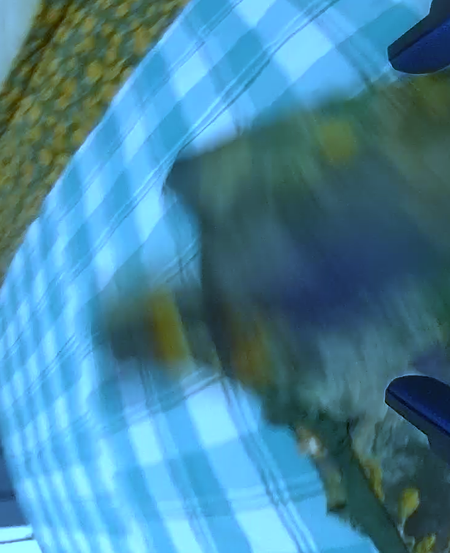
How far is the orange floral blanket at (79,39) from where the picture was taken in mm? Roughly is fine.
The depth is 742mm.
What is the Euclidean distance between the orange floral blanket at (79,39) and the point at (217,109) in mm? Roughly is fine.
540mm or so.
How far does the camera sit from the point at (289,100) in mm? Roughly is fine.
Maybe 403mm.
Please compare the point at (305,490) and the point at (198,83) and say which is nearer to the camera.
The point at (305,490) is closer to the camera.
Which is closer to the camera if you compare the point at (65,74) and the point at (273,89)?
The point at (273,89) is closest.
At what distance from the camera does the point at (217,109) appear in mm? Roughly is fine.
It's roughly 501mm from the lens.
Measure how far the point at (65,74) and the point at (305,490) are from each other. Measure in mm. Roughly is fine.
Somewhere around 970mm.
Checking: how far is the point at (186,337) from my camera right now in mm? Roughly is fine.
Maybe 495mm.
